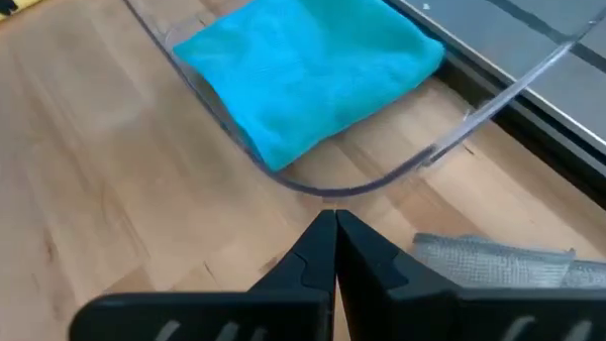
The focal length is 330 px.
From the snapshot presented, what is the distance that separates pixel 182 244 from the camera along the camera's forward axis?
199 millimetres

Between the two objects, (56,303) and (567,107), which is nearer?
(56,303)

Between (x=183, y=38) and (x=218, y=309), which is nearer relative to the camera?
(x=218, y=309)

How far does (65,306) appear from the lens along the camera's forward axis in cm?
18.6

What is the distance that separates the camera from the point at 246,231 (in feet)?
0.66

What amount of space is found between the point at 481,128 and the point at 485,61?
0.06 m

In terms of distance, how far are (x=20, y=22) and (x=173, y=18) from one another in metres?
0.14

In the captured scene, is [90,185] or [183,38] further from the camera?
[183,38]

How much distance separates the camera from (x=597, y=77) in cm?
23.9

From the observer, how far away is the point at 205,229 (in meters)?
0.20

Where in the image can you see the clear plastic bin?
(311, 182)

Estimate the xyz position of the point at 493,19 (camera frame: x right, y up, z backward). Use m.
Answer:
(0.159, 0.126, -0.269)

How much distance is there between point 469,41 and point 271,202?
20.3 centimetres

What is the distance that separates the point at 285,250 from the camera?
0.20 metres

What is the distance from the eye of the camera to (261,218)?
0.20 m

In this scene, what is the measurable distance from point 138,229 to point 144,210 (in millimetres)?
13

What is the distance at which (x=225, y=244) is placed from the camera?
0.651 ft

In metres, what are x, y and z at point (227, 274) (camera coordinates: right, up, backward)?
(-0.044, -0.061, -0.190)
